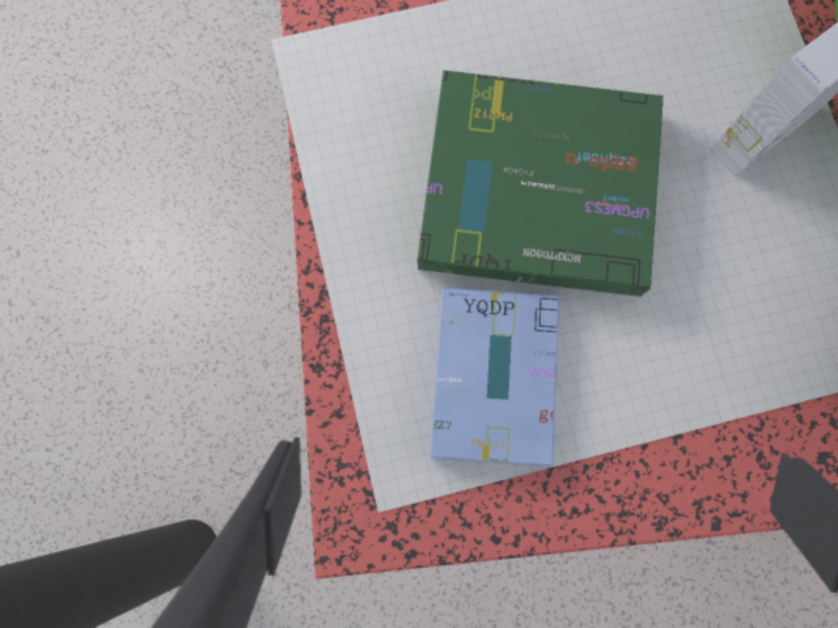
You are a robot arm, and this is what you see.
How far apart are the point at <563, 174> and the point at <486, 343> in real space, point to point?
roughly 0.113 m
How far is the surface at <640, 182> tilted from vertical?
roughly 90 deg
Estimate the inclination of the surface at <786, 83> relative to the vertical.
roughly 0 deg
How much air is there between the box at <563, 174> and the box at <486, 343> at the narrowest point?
roughly 0.008 m
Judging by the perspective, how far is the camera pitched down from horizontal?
roughly 78 deg
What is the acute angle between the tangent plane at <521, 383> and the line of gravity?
roughly 90 deg
